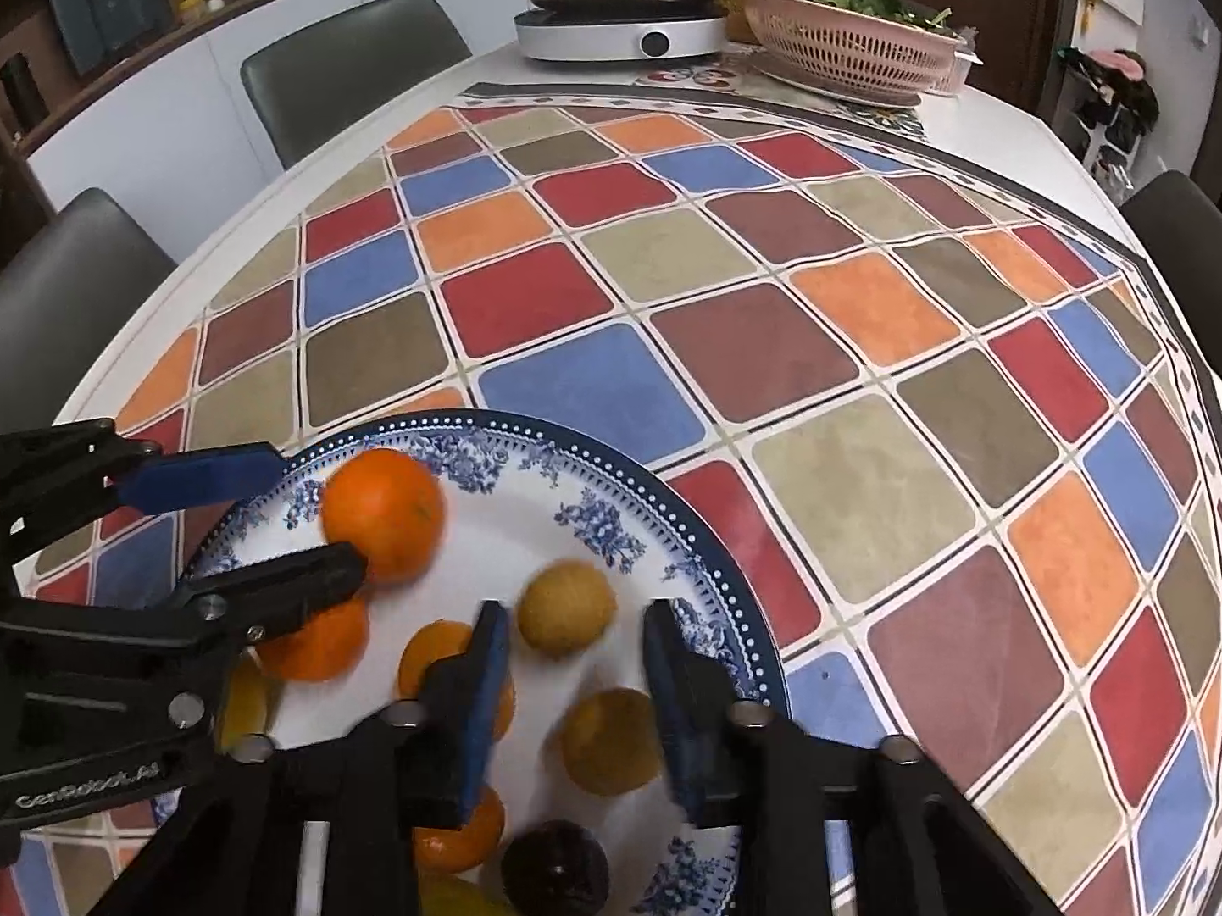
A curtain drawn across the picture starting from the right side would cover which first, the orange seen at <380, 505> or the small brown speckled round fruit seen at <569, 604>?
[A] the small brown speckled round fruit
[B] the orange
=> A
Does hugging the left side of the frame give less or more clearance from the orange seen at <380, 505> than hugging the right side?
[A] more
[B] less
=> B
